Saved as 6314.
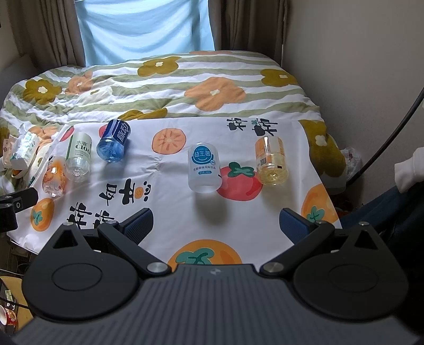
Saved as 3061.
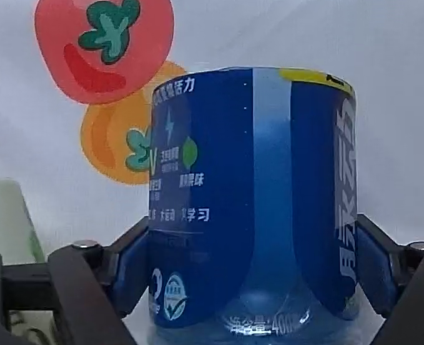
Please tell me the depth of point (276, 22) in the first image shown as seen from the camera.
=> 112.0 cm.
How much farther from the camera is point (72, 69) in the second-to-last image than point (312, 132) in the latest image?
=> 104.4 cm.
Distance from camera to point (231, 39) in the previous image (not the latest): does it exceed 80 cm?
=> Yes.
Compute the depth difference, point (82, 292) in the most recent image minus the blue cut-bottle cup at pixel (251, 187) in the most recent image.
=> -2.2 cm.
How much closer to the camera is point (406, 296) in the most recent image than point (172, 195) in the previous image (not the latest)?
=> 28.9 cm.
